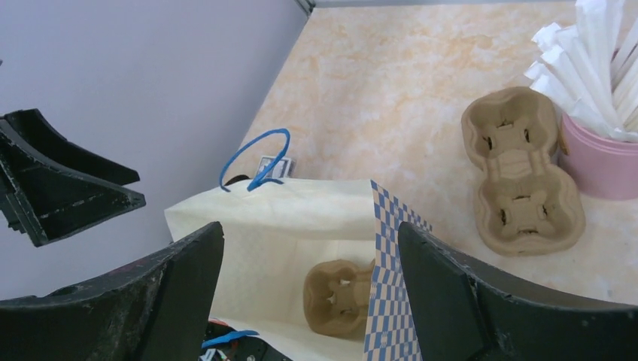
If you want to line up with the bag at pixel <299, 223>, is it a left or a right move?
Left, I think.
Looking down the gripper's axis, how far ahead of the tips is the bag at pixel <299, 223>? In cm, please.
Close to 15.7 cm.
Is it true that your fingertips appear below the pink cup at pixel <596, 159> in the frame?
Yes.
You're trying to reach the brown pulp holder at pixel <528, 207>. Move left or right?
From what I can see, right.
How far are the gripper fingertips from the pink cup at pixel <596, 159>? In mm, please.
About 329 mm from the pink cup at pixel <596, 159>.
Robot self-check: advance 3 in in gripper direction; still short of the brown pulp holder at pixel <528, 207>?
Yes
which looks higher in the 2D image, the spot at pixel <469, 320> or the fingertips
The fingertips are higher in the 2D image.
